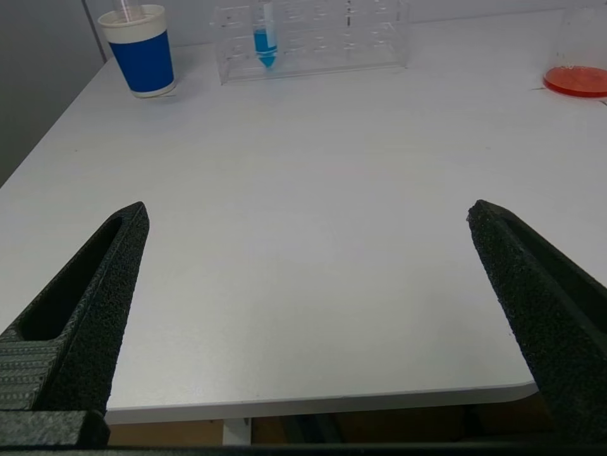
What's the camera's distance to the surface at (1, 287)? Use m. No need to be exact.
Close to 0.29 meters.
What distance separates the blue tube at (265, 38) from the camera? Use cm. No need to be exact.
51 centimeters, roughly.
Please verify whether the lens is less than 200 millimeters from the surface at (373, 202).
No
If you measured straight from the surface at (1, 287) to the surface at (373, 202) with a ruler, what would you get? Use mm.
Around 289 millimeters, point to point.
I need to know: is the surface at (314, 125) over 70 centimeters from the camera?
No
